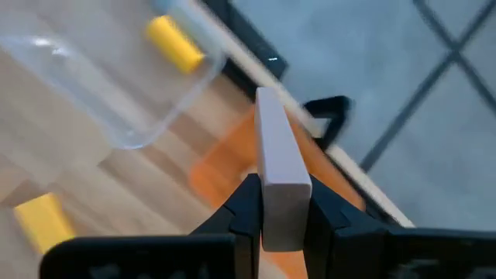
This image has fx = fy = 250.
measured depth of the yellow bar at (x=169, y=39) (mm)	277
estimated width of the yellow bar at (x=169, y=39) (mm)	32
